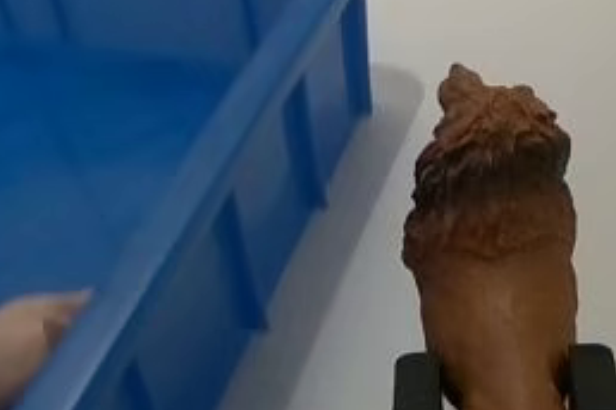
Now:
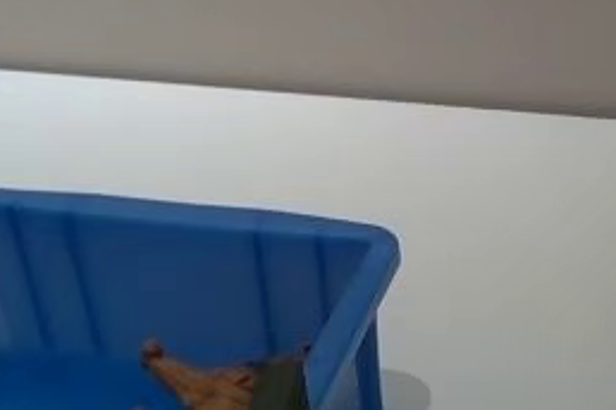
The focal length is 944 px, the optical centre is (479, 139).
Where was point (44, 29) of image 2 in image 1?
out of view
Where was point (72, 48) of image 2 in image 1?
out of view
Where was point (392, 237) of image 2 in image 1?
out of view
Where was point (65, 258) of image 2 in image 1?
out of view
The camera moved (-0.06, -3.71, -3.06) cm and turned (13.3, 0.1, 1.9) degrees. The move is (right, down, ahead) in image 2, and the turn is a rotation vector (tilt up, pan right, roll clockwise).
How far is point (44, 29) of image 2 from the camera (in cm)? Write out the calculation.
In image 1: out of view, so can't triangulate
Depth by eye ~ 63.0 cm
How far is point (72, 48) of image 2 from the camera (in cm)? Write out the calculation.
In image 1: out of view, so can't triangulate
Depth by eye ~ 63.3 cm
